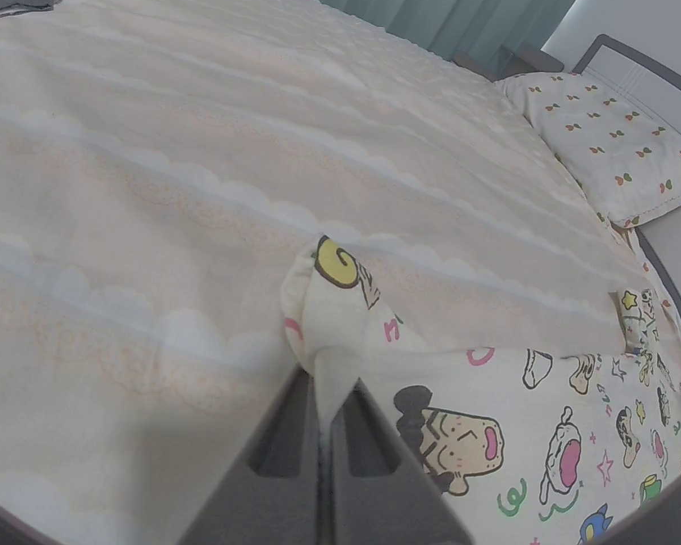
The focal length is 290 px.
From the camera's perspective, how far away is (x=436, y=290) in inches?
6.63

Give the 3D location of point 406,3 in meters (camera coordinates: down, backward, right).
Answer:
(-1.056, -0.861, 0.291)

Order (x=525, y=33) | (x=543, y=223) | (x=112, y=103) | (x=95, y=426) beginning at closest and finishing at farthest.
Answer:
1. (x=95, y=426)
2. (x=112, y=103)
3. (x=543, y=223)
4. (x=525, y=33)

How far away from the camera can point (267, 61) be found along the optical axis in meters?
0.245

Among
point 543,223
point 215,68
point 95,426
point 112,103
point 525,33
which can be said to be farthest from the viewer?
point 525,33

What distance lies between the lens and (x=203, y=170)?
0.142 m

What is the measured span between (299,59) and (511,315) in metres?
0.317

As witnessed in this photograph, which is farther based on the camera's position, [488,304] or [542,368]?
[488,304]

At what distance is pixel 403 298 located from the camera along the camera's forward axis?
154 millimetres

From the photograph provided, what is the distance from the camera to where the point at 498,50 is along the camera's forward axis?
3.472 ft

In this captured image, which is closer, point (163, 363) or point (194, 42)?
point (163, 363)

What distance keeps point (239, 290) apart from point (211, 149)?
9.2cm

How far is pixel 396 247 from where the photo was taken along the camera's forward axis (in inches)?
6.84

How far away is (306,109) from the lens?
0.218 meters

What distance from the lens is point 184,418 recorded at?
0.087m

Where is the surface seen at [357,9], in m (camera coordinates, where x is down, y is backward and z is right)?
(-1.032, -0.881, 0.085)

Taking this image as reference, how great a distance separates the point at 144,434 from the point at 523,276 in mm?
260

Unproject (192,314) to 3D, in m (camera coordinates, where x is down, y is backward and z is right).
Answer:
(0.017, -0.106, -0.056)

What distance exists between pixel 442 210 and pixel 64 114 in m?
0.272

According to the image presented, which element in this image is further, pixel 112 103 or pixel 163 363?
pixel 112 103

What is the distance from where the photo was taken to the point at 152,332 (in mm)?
96

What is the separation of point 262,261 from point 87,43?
26.8 cm

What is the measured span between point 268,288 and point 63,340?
8.2cm
